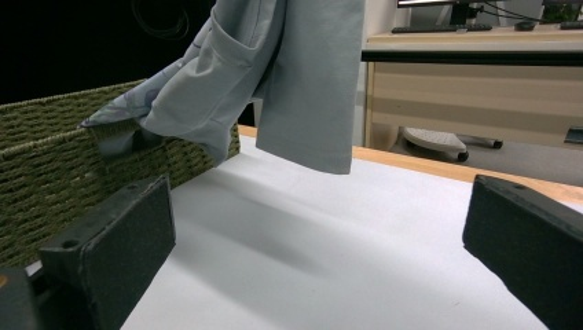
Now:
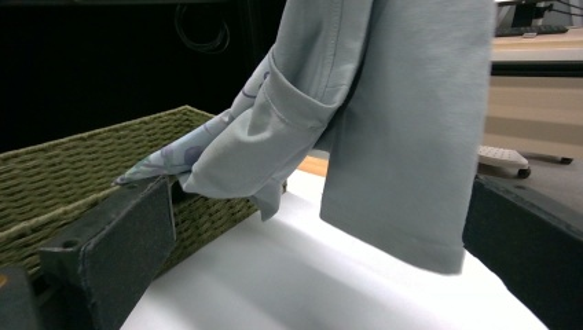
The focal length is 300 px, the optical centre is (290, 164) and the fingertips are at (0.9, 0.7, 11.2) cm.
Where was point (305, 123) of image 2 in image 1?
[236, 62]
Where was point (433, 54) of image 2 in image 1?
[325, 16]
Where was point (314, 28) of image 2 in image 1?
out of view
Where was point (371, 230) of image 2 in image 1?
[292, 150]
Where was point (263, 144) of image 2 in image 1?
[207, 78]
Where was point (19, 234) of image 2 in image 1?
out of view
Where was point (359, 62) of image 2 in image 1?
[279, 22]
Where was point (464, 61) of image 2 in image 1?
[345, 22]
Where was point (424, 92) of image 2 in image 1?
[320, 43]
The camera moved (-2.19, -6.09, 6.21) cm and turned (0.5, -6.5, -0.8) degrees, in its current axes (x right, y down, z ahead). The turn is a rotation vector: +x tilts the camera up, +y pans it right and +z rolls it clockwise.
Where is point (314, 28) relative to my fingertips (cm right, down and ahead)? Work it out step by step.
In image 1: out of view, so can't triangulate
Depth by eye: about 18.9 cm
Right of the camera = (x - centre x) * depth / focal length = (314 - 290) * 18.9 / 300 = 1.5 cm
Down from the camera = (y - centre y) * depth / focal length = (28 - 164) * 18.9 / 300 = -8.6 cm
From the fingertips = (right, down, depth) - fingertips = (1.5, -8.6, 18.9) - (0.9, 0.7, 11.2) = (0.6, -9.3, 7.7) cm
Would the fingertips close on that exact spot? no
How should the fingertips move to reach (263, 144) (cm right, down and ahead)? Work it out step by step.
In image 1: (207, 78)
Lens distortion: small
Corrected for the turn = (207, 78) rotated by (-0.5, 6.5, 0.8) degrees = (244, 82)
Disparity in y = 82 - 144 = -62 px
Pixels from centre = 82 - 164 = -82 px
Depth = (focal length * move down - pixels from centre * move ahead) / disparity = (300 * (-6.09) - (-82) * 6.21) / (-62) = (-1827 - (-509.22)) / (-62) = -1317.78 / (-62) = 21.3 cm
Right of the camera = (x - centre x) * depth / focal length = (263 - 290) * 21.3 / 300 = -1.9 cm
Down from the camera = (y - centre y) * depth / focal length = (144 - 164) * 21.3 / 300 = -1.4 cm
From the fingertips = (right, down, depth) - fingertips = (-1.9, -1.4, 21.3) - (0.9, 0.7, 11.2) = (-2.8, -2.1, 10.1) cm
Would the fingertips close on that exact spot? no
